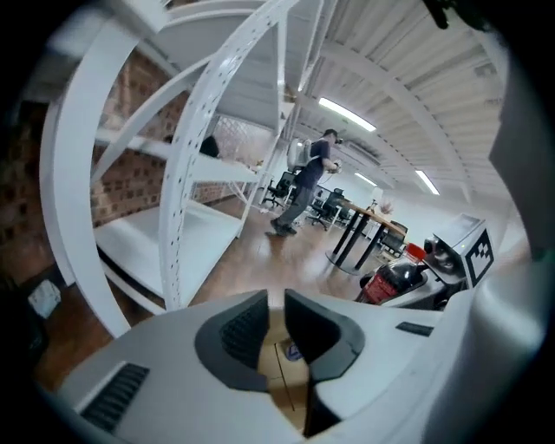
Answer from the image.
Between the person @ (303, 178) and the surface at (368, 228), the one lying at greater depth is the surface at (368, 228).
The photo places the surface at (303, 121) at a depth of 11.3 ft.
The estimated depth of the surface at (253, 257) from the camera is 3.4 ft.
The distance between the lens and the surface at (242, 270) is 2.7 ft.
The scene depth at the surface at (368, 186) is 13.9 ft.
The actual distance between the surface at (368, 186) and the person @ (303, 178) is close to 13.7 ft.
